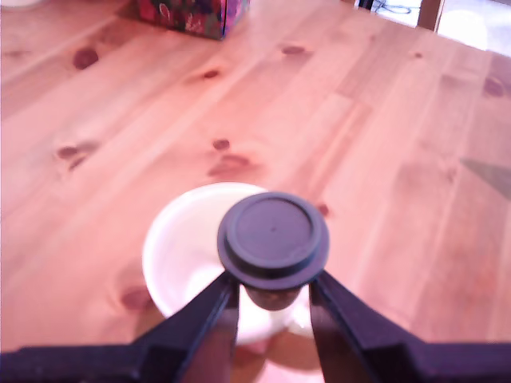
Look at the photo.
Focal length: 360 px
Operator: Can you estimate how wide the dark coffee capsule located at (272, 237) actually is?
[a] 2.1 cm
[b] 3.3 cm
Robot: [b]
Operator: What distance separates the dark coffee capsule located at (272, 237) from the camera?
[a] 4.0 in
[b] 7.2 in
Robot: [a]
